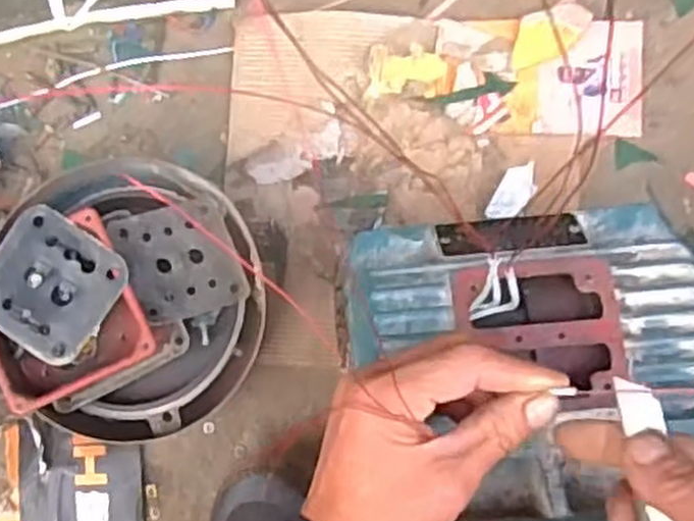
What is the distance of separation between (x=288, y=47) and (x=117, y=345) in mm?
274

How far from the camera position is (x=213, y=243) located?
561mm

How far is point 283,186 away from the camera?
2.126 ft

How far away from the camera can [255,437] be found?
0.622m

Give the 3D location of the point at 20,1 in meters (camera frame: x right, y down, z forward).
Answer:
(-0.257, -0.202, 0.627)

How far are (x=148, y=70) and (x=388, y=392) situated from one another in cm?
41.2

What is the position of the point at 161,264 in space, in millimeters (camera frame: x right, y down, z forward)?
(-128, 3, 542)

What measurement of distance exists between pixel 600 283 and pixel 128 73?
0.412 metres

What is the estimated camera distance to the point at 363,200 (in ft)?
2.137

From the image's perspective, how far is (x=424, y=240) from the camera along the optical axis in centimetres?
50.8

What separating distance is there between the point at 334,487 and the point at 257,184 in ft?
1.072

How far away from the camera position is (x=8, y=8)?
0.631 metres

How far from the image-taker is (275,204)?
64.6cm

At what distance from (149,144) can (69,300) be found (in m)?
0.190

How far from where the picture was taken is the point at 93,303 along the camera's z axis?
20.22 inches

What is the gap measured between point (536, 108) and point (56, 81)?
383 mm

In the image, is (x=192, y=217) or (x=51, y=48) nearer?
(x=192, y=217)

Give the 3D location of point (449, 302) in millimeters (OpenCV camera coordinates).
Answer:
(54, 24, 461)

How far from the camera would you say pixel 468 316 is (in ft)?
1.490

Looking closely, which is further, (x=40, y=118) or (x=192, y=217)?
(x=40, y=118)
